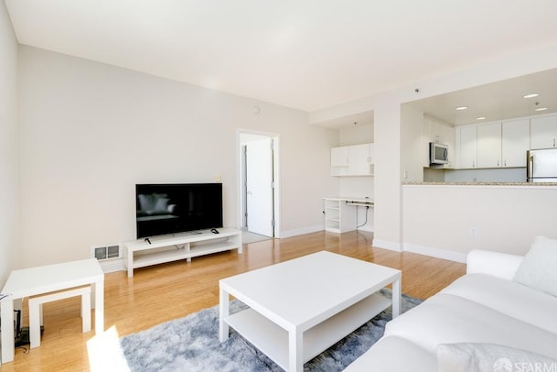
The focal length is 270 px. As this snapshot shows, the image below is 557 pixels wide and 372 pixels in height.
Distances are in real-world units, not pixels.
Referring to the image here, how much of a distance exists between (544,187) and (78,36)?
17.1 feet

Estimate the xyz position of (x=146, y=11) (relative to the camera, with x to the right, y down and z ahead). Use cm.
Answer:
(-108, -144, 218)

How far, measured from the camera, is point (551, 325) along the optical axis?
4.07 feet

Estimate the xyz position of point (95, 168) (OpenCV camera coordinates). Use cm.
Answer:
(-216, -21, 315)

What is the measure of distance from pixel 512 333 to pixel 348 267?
1.12 metres

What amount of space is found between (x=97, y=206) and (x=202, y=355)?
2.38 metres

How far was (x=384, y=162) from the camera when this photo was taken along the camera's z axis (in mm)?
4240

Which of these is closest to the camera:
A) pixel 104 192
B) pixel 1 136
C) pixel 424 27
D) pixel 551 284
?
pixel 551 284

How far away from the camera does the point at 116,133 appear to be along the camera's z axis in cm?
328

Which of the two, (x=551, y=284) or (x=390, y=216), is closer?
(x=551, y=284)

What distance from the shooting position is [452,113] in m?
4.57

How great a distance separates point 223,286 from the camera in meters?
1.85

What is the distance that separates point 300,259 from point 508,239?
109 inches

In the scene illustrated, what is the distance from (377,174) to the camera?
436 cm

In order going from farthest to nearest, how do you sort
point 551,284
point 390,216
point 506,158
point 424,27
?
point 506,158 → point 390,216 → point 424,27 → point 551,284

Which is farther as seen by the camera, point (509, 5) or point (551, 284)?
point (509, 5)

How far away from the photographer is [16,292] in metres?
1.71

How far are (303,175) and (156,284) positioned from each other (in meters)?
3.34

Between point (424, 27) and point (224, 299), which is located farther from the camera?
point (424, 27)

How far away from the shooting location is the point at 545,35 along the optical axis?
2573 millimetres

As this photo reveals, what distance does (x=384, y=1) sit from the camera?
2079mm

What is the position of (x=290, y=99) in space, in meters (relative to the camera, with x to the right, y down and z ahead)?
(0.21, -1.51, 4.63)

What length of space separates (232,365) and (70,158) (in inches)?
112
